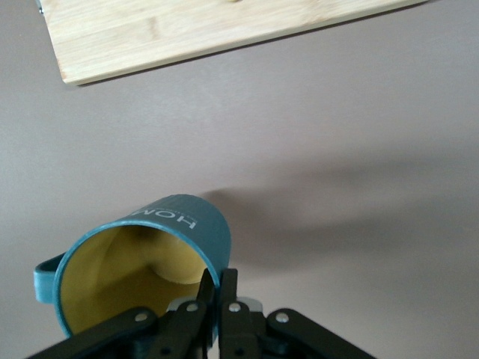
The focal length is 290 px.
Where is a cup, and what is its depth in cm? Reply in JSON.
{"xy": [147, 258], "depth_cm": 22.1}
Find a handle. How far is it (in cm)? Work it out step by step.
Position in the image: (43, 273)
Edge pixels: (39, 301), (49, 259)
Size in the image = √((49 - 39)² + (301 - 259)²) = 43 px
Physical size ≈ 2.5 cm
Depth = focal length × physical size / size in the image = 290 × 2.5 / 43 = 16.9 cm
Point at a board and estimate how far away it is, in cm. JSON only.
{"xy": [105, 39], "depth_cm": 26.4}
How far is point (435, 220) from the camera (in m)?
0.26
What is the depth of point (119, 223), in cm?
13.9
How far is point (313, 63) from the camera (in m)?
0.26
